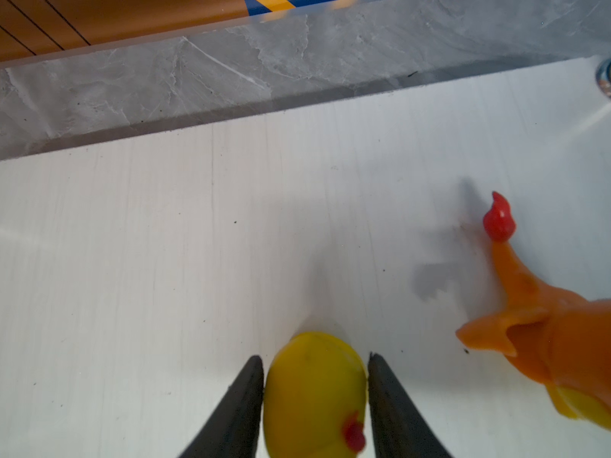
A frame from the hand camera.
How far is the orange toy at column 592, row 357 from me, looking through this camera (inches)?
3.0in

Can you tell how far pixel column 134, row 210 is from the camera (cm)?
16.1cm

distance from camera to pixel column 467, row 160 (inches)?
5.5in

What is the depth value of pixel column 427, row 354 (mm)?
122mm

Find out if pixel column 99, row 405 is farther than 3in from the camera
yes

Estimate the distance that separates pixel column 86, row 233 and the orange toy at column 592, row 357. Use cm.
23.9cm

